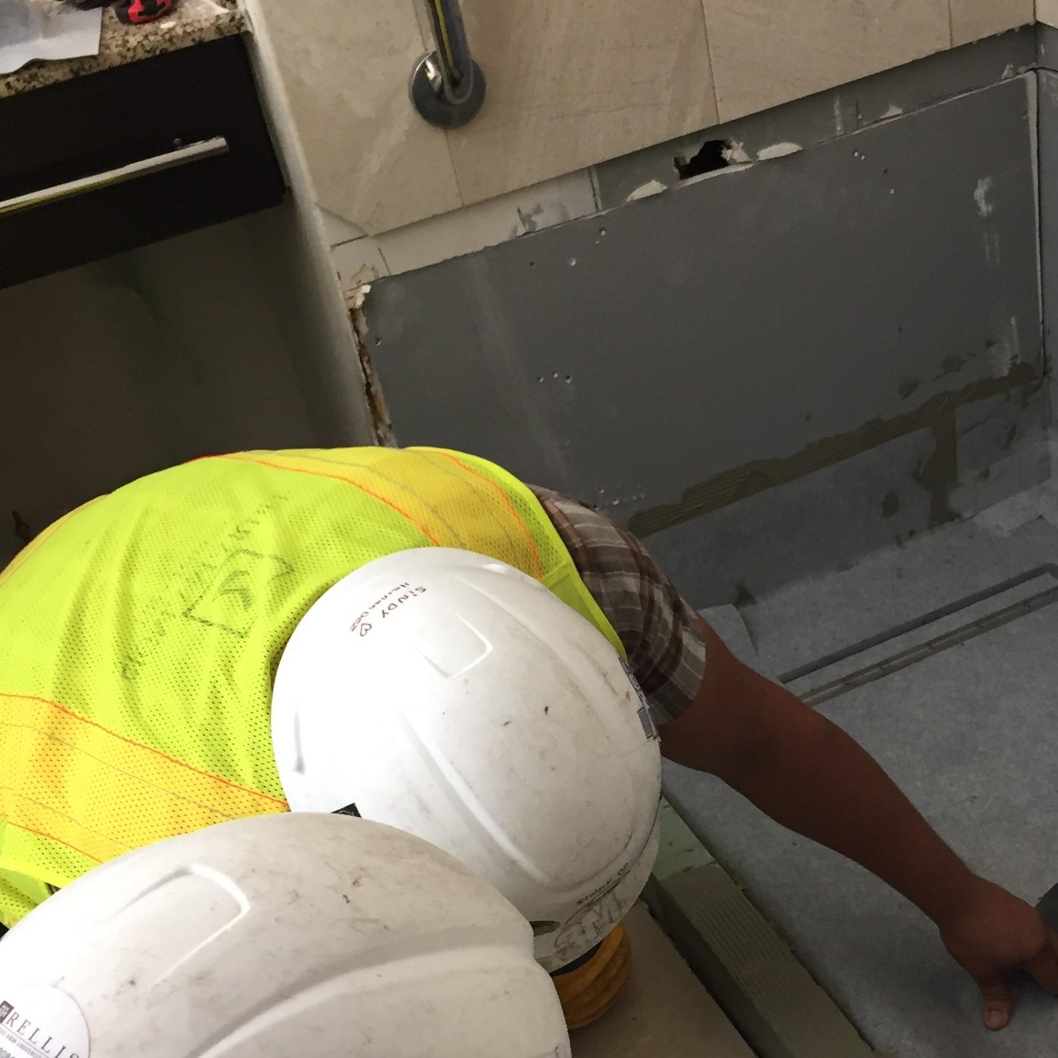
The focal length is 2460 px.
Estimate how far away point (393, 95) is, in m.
2.21
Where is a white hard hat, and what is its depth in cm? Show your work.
Location: (475, 735)
Edges: (319, 600), (645, 874)
Size in pixels = √((645 - 319)² + (874 - 600)²) = 426 px
Real size ≈ 26.7 cm
Depth = focal length × real size / size in pixels = 2460 × 26.7 / 426 = 154.2 cm
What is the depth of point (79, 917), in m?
1.26
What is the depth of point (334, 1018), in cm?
125.7
